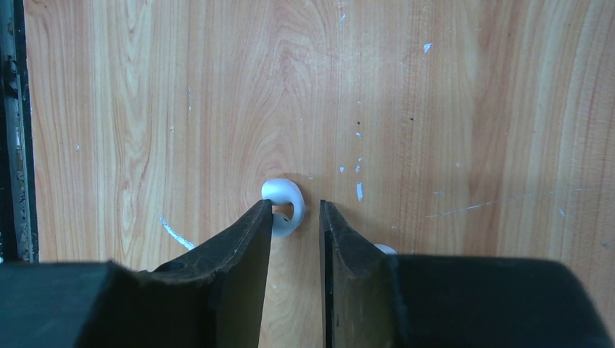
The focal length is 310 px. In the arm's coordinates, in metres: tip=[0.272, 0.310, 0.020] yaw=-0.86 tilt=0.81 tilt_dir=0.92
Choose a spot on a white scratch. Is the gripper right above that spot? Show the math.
White scratch: at (175, 235)
Spot straight below the gripper: (293, 208)
Error right in the picture ~ -0.072 m
Error up in the picture ~ -0.021 m
Picture right, in the arm's axes = (cos(yaw), sin(yaw)) = (cos(-0.86), sin(-0.86)) = (0.652, -0.758)
Picture up, in the arm's axes = (-sin(yaw), cos(yaw)) = (0.758, 0.652)
Move = error right * picture right + error up * picture up = -0.072 * (0.652, -0.758) + (-0.021) * (0.758, 0.652) = (-0.063, 0.041) m
Goal = tip + move = (0.272, 0.310) + (-0.063, 0.041) = (0.209, 0.351) m
Distance to move = sqrt((-0.063)**2 + 0.041**2) = 0.075 m
Lined up (within 0.02 m)? 0.075 >= 0.02, so no
